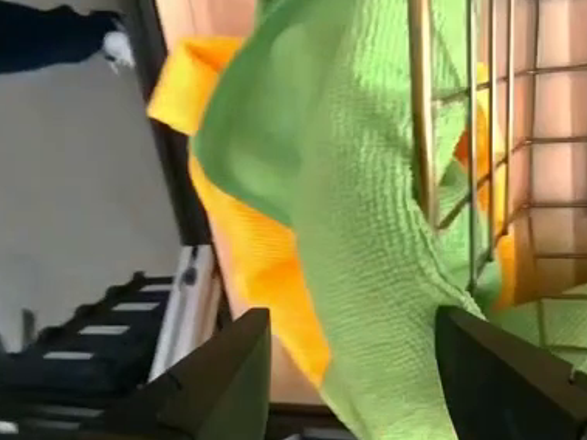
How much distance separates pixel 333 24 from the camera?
156 mm

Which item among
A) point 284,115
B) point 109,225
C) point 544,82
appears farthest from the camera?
point 109,225

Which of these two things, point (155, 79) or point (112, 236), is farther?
point (112, 236)

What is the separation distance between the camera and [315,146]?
0.132m

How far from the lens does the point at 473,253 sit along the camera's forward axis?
168 millimetres

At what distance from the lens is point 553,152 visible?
21.6 cm

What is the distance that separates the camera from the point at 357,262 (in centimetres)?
12.4

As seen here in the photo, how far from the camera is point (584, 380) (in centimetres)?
6.9

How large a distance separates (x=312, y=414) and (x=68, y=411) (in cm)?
17.8

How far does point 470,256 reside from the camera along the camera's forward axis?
0.167 meters

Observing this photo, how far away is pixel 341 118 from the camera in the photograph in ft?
0.406

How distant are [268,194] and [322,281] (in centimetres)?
7.6

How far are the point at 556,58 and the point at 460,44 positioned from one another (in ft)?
0.283

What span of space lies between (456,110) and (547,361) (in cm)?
7.9

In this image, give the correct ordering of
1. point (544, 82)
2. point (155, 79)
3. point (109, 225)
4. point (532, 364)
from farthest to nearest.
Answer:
point (109, 225), point (155, 79), point (544, 82), point (532, 364)

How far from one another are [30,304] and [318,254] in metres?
1.540

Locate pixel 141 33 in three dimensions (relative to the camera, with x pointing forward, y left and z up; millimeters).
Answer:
(260, 76, 94)

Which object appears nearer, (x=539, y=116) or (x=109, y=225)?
(x=539, y=116)

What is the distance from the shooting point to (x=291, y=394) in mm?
297

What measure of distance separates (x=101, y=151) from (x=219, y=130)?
3.544ft

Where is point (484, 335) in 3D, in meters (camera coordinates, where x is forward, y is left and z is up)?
(0.086, -0.034, -0.020)

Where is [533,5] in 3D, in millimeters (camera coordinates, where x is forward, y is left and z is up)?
(202, -97, 87)
